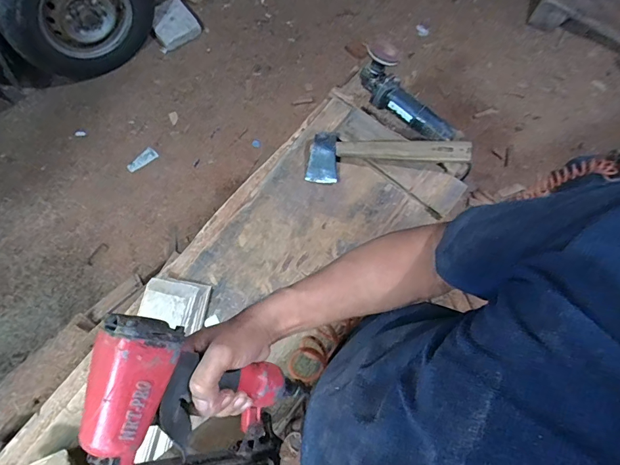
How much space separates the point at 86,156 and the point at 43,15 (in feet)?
1.947

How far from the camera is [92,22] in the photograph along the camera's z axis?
1747 mm

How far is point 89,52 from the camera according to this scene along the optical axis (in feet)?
6.089

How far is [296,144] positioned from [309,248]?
0.850ft

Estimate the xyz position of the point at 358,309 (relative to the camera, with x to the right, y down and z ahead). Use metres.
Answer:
(0.056, 0.088, 0.440)

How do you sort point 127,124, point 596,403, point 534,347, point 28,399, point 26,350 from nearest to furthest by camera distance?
point 596,403 < point 534,347 < point 28,399 < point 26,350 < point 127,124

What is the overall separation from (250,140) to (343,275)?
1.517 m

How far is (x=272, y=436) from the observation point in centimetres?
44.6

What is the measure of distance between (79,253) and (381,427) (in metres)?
1.774

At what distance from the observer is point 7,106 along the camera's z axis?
6.070 ft

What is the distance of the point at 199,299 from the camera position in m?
0.804

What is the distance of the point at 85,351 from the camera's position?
1.263 m

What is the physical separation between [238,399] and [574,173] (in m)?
1.555

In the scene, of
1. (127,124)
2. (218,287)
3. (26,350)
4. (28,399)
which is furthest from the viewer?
(127,124)

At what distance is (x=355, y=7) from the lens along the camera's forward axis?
2.218 m

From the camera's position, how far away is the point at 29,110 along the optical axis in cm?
186.7

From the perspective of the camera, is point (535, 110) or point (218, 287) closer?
point (218, 287)

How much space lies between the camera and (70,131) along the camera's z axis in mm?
1855

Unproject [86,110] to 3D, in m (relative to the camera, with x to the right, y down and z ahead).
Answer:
(-1.098, -0.601, 1.890)

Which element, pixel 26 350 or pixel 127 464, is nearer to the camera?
pixel 127 464

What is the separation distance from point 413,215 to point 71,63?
72.05 inches

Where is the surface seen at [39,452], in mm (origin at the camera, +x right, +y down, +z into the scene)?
(-545, 444, 776)
